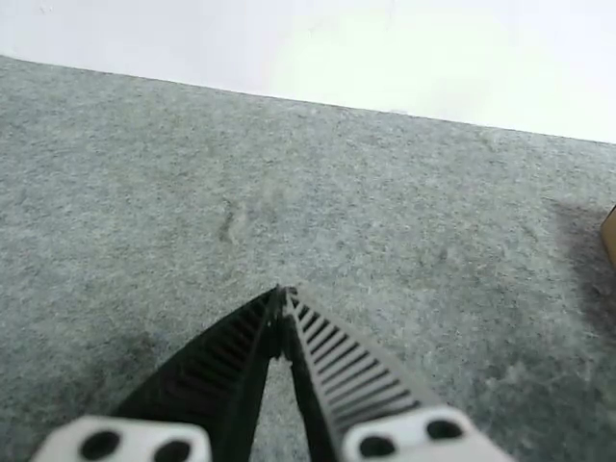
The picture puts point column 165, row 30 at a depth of 42 cm.
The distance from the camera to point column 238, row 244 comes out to 28 cm.
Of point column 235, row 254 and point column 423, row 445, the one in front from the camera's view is point column 423, row 445.
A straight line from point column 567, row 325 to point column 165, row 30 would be 42 cm long.
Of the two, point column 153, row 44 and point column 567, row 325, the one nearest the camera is point column 567, row 325.
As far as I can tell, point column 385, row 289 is 26 cm from the camera.
